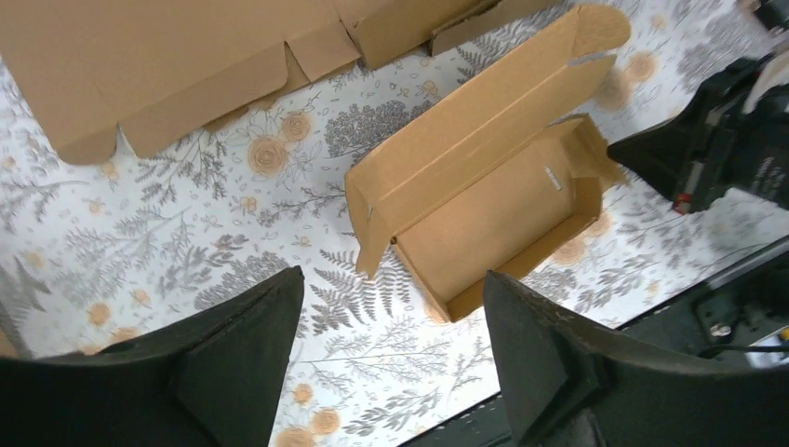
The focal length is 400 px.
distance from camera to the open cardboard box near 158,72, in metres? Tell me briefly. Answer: It's about 0.382 m away.
